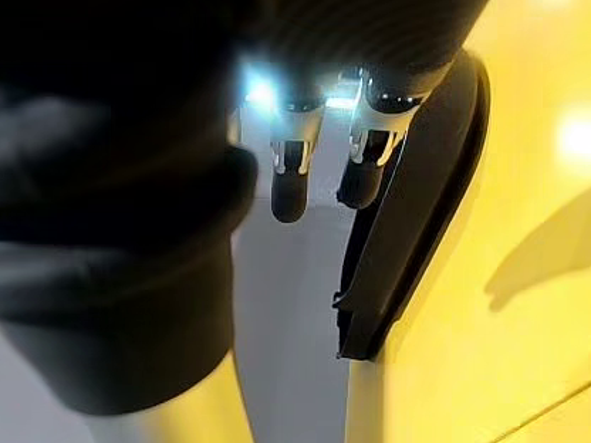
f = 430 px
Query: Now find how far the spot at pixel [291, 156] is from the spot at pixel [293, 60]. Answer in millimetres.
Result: 102 mm
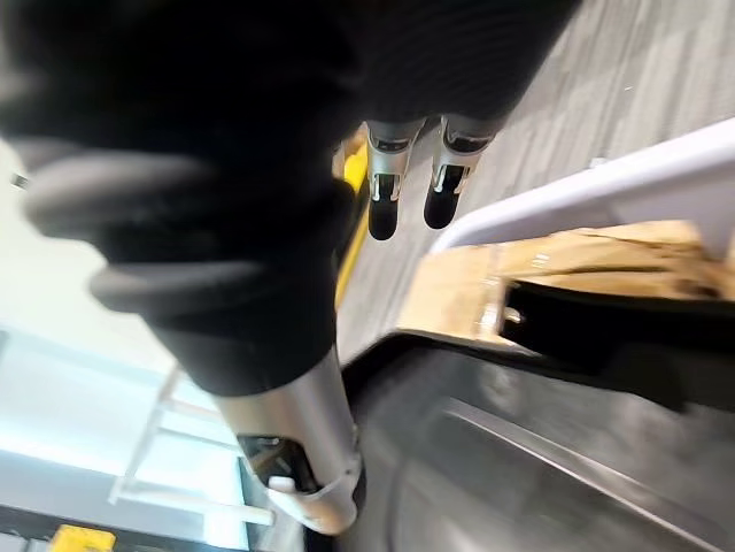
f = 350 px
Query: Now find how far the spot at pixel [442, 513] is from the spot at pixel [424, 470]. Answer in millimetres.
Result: 17 mm
